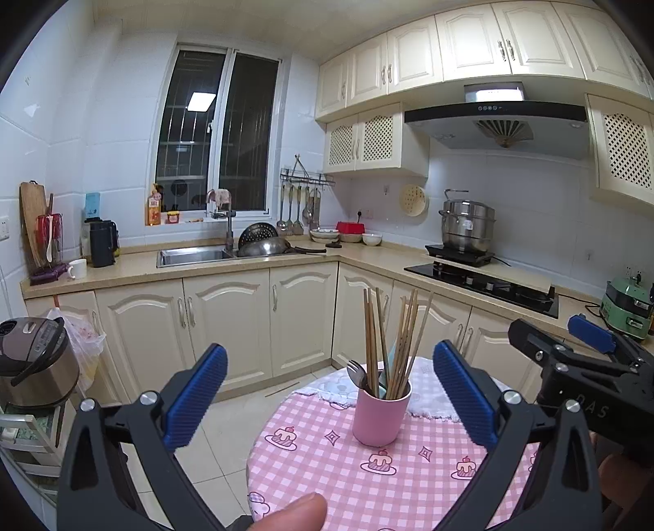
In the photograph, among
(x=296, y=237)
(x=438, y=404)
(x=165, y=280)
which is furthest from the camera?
(x=296, y=237)

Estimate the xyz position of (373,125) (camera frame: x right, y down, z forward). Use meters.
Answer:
(0.287, -0.972, 1.429)

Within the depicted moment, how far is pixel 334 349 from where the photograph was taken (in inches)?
63.68

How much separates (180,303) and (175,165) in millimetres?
983

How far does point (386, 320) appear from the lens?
1.23 meters

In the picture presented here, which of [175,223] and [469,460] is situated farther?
[175,223]

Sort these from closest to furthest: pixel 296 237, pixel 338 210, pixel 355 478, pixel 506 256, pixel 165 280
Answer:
pixel 355 478, pixel 165 280, pixel 506 256, pixel 296 237, pixel 338 210

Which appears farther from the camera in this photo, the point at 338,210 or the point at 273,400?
the point at 338,210

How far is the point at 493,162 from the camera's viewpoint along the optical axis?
1143 mm

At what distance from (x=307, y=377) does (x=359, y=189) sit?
1.53 metres

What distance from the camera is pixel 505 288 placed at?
92.3cm

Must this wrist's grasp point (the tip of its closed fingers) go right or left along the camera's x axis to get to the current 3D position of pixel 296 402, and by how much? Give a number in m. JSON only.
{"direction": "left", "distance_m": 0.064}

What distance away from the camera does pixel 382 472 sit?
28.3 cm

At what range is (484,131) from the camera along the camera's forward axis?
3.100ft

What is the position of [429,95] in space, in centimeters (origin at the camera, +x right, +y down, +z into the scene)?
(55.2, -98.3, 105.6)

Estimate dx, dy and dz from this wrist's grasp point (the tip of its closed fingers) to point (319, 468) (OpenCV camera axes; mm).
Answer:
(-15, 254, 160)

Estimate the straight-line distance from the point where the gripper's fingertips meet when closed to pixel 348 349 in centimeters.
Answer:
143.8

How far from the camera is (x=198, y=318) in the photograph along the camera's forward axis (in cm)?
103.2

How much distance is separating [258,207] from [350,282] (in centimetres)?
92.2

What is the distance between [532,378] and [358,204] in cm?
181.6

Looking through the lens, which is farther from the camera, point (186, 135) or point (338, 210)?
point (338, 210)

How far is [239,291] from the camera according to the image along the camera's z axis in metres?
1.14

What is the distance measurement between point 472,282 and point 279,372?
1.15 meters

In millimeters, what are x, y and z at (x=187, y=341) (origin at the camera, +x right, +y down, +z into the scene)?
(-667, 320, 1020)

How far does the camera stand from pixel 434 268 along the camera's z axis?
1224mm

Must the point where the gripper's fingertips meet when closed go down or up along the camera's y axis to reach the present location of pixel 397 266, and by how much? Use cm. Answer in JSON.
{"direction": "up", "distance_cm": 7.2}

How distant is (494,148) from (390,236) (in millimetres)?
1011
